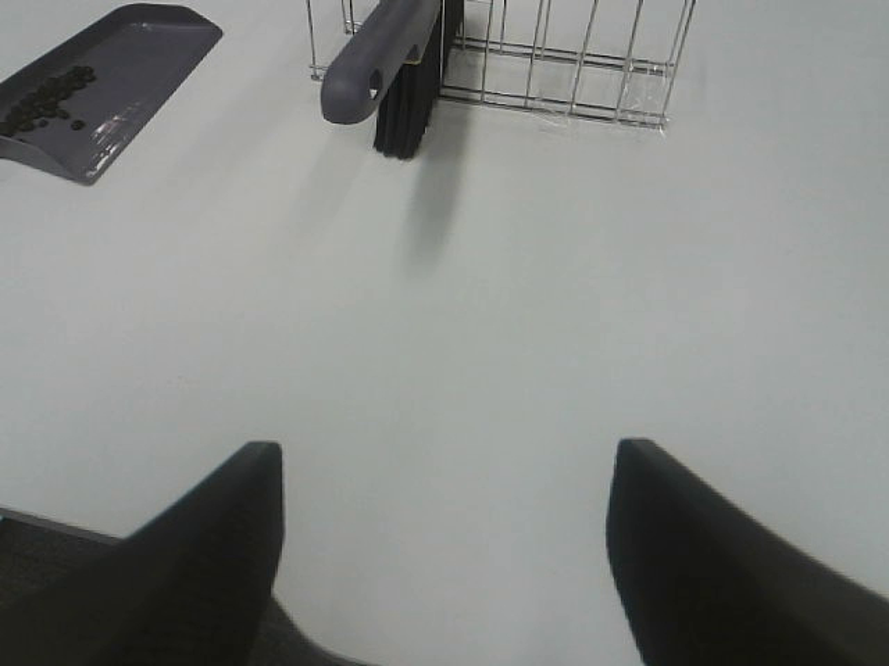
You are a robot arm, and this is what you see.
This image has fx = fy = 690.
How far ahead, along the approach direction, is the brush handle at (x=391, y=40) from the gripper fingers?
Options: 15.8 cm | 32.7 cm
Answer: 32.7 cm
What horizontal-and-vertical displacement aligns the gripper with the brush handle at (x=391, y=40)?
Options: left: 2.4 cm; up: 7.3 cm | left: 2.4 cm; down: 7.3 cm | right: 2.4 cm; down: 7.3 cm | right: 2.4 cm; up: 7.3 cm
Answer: left: 2.4 cm; up: 7.3 cm
